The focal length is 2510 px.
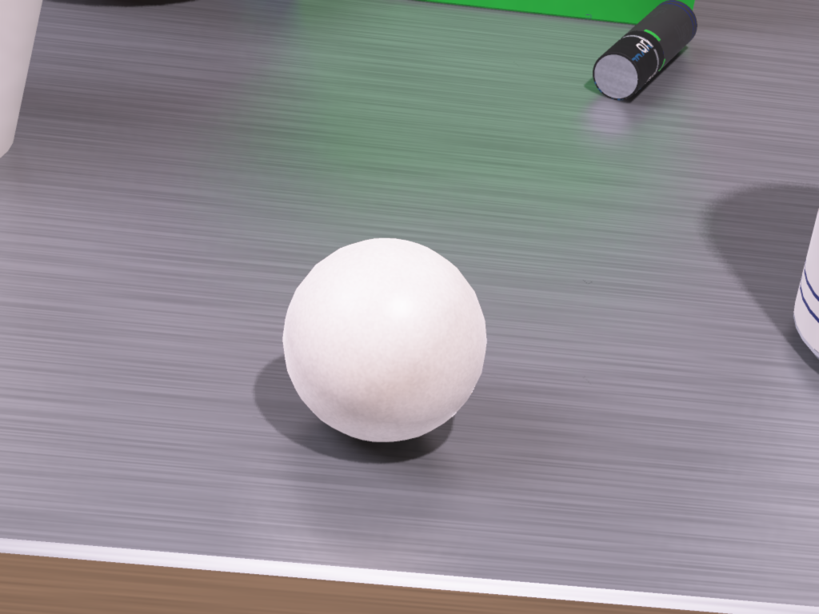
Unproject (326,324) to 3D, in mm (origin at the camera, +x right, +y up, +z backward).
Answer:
(-17, -4, -511)

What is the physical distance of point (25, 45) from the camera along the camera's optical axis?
1.995 feet

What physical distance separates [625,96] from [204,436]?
22.3cm

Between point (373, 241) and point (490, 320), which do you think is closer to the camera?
point (373, 241)

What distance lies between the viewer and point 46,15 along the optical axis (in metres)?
0.701

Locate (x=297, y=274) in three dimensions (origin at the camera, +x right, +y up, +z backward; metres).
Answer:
(-0.026, 0.008, -0.592)

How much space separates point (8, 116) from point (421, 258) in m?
0.145

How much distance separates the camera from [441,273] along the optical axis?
51.7 centimetres

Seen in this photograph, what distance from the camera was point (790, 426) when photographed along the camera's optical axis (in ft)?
1.850

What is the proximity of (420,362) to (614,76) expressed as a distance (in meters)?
0.216

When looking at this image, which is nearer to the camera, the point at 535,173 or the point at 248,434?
the point at 248,434

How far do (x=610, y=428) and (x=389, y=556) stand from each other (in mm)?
76

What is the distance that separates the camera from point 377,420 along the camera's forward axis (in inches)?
20.26

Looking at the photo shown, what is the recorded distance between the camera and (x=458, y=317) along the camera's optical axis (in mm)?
514

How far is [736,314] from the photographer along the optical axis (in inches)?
23.87

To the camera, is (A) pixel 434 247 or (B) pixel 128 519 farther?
(A) pixel 434 247

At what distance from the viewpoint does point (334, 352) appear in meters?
0.510
